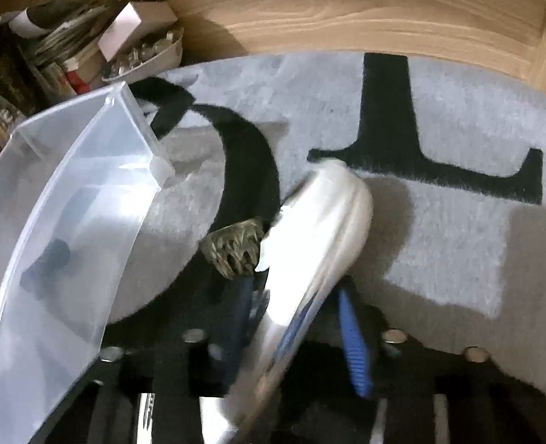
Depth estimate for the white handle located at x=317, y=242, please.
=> The camera is 10.7 cm from the white handle located at x=317, y=242.
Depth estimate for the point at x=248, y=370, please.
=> The camera is 8.9 cm from the point at x=248, y=370.
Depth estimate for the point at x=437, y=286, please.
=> The camera is 11.0 cm from the point at x=437, y=286.
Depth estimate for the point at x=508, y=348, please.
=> The camera is 8.3 cm from the point at x=508, y=348.
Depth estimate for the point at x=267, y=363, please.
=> The camera is 9.1 cm from the point at x=267, y=363.
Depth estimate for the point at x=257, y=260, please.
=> The camera is 12.0 cm from the point at x=257, y=260.
